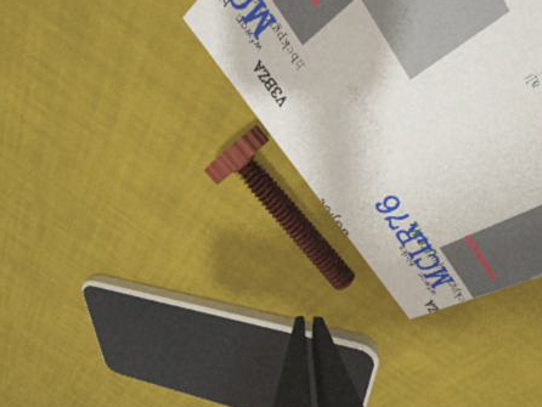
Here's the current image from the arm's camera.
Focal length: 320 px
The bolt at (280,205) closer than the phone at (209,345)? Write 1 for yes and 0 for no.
1
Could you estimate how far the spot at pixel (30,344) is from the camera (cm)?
Approx. 23.7cm
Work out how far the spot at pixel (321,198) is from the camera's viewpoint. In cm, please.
Approx. 10.4cm
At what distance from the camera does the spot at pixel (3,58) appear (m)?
Approx. 0.136m
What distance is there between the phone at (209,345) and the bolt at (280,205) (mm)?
Approx. 100mm
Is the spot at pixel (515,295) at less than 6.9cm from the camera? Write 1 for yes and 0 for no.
0
